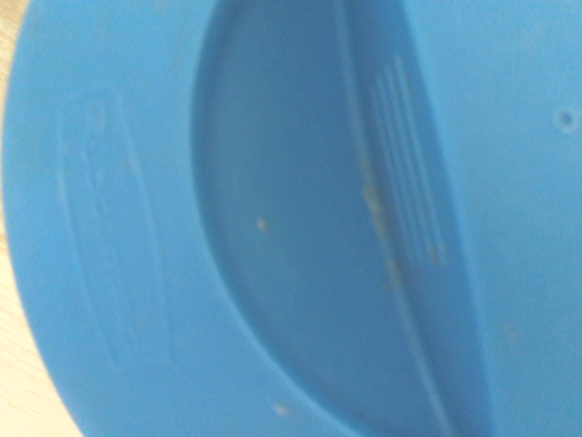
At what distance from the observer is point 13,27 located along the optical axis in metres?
0.305

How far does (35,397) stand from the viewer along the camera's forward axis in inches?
11.53

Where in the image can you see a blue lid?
(273, 218)

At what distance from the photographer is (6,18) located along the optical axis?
0.305m
